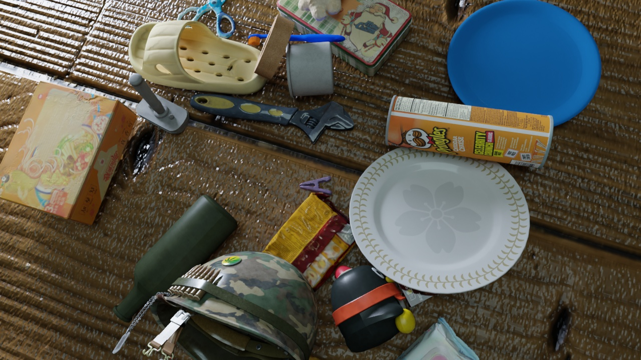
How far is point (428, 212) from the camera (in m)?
0.637
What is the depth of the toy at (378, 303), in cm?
61.1
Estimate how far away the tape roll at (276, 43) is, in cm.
70.1
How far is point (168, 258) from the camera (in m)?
0.632
